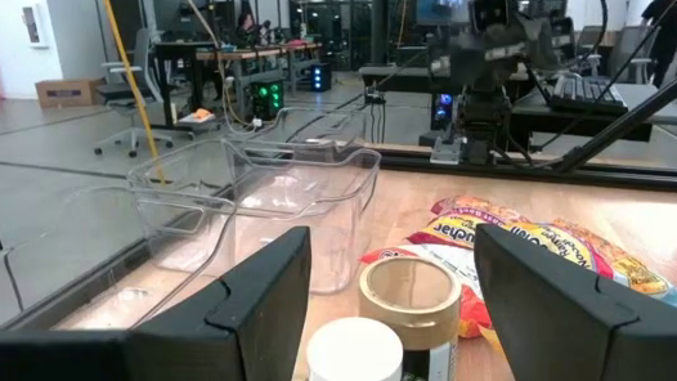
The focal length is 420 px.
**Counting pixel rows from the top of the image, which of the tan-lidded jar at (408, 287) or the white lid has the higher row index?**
the white lid

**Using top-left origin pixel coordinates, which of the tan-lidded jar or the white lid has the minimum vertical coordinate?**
the tan-lidded jar

